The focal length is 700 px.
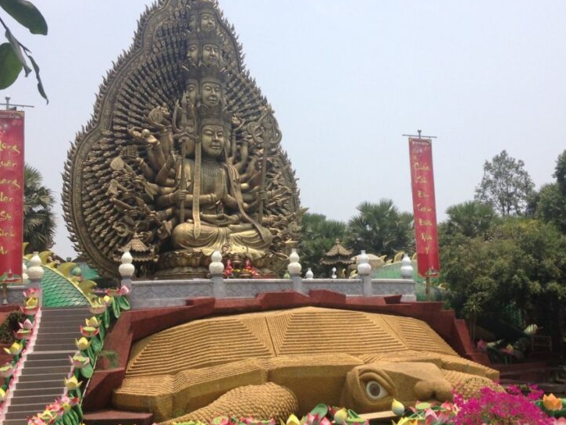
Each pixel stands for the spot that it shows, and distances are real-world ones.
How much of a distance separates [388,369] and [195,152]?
8.02 meters

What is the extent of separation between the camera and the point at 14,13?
2.15 metres

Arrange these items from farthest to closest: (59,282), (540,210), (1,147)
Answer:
(540,210) → (59,282) → (1,147)

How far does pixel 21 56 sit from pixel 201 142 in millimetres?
14881

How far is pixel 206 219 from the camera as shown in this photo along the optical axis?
1665cm

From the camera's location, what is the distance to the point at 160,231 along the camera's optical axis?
52.7 ft

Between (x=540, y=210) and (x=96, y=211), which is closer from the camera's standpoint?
(x=96, y=211)

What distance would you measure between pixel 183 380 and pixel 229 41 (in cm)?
1089

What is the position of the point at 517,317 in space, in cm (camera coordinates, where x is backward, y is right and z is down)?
(-2249, 756, 338)

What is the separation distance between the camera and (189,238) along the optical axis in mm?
15945

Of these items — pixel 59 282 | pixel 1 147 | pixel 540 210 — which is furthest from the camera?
pixel 540 210

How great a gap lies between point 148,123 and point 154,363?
7.39 meters

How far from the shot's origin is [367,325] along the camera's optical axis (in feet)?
41.8

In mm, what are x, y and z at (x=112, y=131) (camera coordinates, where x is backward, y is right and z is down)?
(-16850, -4118, -1954)

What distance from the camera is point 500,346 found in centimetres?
2304

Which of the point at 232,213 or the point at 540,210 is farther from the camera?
the point at 540,210

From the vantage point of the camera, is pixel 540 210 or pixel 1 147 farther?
pixel 540 210

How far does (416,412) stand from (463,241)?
14710mm

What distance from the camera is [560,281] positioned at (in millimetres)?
19782

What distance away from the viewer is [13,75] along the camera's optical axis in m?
2.24

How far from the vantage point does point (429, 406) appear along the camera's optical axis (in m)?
9.82

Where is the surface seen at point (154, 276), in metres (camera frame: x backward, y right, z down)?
(-16.23, -2.99, 1.48)

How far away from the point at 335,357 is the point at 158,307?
330cm
